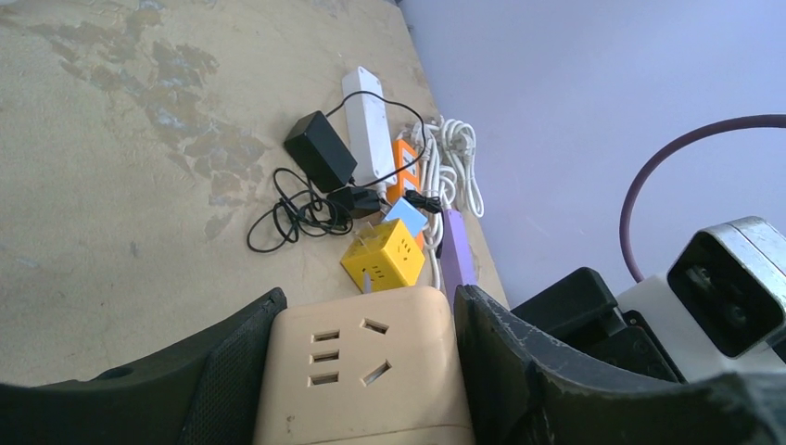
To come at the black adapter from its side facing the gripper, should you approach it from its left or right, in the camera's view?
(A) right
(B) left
(A)
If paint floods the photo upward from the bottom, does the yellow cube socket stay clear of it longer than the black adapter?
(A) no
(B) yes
(A)
